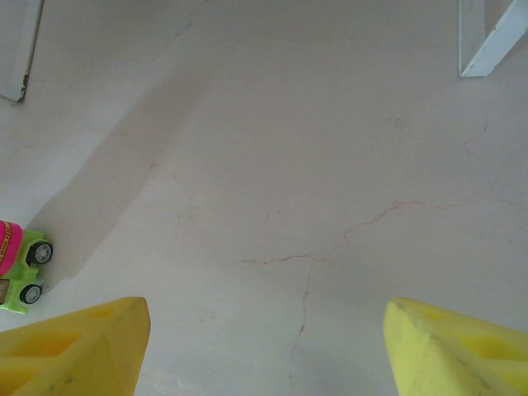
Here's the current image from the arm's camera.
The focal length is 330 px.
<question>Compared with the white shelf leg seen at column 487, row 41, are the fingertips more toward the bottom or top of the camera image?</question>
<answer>bottom</answer>
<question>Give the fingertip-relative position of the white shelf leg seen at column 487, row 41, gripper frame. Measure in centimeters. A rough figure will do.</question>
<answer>9 right; 7 up; 8 forward</answer>
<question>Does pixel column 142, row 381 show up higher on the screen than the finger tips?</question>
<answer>no</answer>
